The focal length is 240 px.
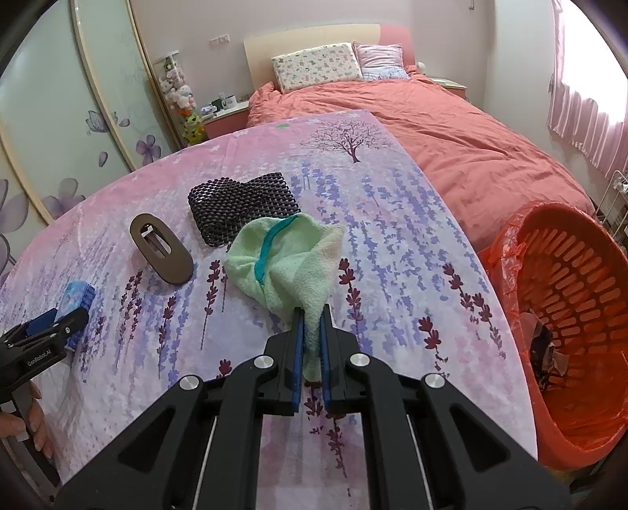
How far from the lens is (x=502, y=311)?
0.355ft

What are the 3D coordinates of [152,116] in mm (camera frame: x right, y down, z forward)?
(-1324, -1131, 1400)

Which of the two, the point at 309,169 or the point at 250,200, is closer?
the point at 250,200

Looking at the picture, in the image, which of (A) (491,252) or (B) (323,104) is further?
(B) (323,104)

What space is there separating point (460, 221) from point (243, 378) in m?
0.550

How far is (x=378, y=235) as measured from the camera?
0.160m

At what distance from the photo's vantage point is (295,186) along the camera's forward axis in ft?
0.699

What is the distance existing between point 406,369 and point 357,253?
78mm

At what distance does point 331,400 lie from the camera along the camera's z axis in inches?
2.52

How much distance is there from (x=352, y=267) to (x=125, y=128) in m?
1.806

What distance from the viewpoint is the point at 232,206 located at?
0.198m

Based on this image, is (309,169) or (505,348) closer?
(505,348)

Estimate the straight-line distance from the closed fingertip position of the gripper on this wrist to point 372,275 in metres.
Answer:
0.043

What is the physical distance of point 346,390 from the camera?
68 millimetres

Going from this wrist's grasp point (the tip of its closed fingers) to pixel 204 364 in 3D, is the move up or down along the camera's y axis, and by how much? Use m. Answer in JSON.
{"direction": "down", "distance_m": 0.026}

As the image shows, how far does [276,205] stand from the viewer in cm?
19.6

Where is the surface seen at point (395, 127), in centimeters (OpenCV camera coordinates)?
(33.2, -52.5, 85.8)

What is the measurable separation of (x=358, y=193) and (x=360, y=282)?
86mm

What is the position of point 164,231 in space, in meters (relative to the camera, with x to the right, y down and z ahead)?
(-0.131, -0.021, 0.182)

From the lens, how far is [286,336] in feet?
0.310

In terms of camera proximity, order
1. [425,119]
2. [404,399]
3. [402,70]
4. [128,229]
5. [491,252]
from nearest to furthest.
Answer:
[404,399], [491,252], [128,229], [425,119], [402,70]

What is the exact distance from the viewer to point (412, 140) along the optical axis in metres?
0.763

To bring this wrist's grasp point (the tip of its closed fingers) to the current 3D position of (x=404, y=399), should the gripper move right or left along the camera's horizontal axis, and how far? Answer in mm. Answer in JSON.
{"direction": "right", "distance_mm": 28}

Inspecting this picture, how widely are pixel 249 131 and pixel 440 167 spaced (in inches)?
22.21

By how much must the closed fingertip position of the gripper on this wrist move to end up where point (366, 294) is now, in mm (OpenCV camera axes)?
(28, -14, 4)

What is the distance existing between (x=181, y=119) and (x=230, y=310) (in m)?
2.206

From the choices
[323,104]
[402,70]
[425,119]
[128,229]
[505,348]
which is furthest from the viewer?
[402,70]
